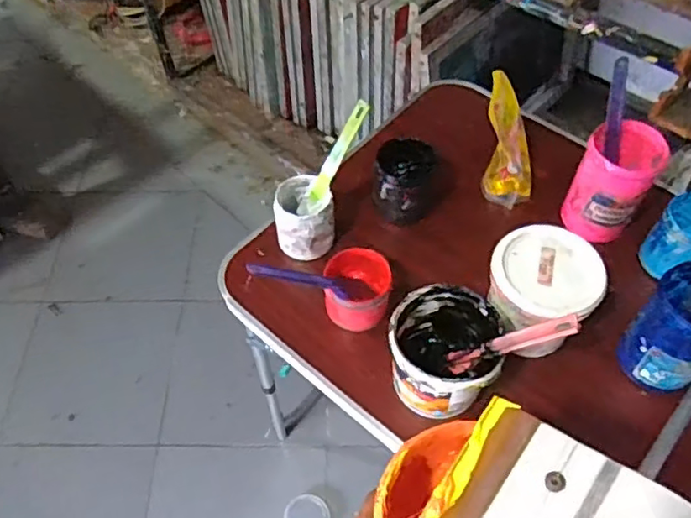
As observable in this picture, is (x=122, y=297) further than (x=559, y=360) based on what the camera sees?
Yes

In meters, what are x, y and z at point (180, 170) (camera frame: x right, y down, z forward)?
(-0.539, -0.287, 1.986)

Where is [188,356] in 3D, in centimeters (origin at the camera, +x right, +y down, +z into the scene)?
(-39.7, 24.6, 153.7)

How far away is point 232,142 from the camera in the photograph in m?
1.99

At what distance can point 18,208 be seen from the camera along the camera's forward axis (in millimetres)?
1697

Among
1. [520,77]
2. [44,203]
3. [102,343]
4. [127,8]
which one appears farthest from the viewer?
[127,8]

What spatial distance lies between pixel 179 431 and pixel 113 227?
744 millimetres

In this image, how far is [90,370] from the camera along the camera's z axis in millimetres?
1574

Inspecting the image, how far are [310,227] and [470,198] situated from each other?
0.29 metres

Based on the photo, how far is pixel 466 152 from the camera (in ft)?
3.33

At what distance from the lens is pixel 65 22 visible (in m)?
2.28

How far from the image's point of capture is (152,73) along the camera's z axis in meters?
2.11

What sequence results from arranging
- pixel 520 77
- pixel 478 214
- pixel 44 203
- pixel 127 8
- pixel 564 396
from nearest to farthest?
1. pixel 564 396
2. pixel 478 214
3. pixel 44 203
4. pixel 520 77
5. pixel 127 8

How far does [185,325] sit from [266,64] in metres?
0.74

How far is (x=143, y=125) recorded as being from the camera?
6.928 feet

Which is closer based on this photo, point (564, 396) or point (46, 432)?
point (564, 396)

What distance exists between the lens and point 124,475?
1.39m

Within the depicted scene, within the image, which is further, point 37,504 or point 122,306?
point 122,306

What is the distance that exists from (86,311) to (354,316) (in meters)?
1.08

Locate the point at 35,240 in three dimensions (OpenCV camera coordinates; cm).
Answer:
(-91.5, -5.5, 177.8)

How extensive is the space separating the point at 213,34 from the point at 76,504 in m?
1.35

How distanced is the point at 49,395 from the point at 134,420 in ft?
0.83

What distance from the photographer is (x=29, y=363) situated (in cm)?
158.2
